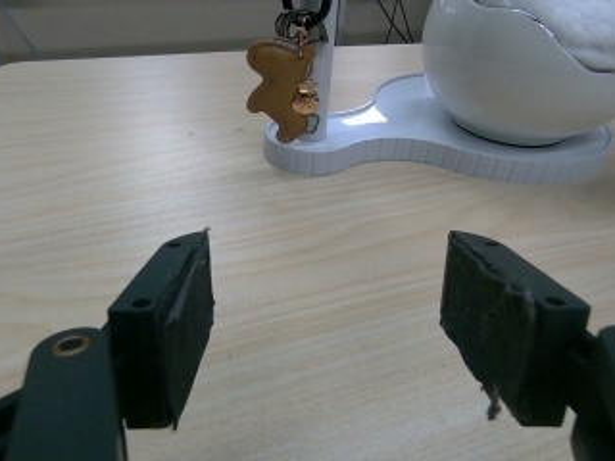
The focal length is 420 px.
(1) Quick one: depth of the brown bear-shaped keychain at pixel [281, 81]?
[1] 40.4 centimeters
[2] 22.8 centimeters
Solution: 2
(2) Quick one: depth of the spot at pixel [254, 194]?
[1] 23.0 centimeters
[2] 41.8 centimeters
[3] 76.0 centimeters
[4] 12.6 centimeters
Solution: 1
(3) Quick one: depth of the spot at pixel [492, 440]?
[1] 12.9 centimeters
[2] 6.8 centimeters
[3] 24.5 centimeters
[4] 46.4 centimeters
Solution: 1
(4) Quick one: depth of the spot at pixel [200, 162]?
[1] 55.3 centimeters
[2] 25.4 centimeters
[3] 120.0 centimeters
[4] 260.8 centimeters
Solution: 2
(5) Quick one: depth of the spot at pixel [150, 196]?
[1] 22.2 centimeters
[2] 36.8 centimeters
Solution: 1
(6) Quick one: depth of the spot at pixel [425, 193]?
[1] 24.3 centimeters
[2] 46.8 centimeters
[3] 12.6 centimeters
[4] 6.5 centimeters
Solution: 1
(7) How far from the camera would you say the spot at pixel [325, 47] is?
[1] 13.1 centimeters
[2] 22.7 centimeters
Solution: 2
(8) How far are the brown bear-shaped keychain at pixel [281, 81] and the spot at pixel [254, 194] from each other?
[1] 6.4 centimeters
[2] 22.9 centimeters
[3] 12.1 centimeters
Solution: 1
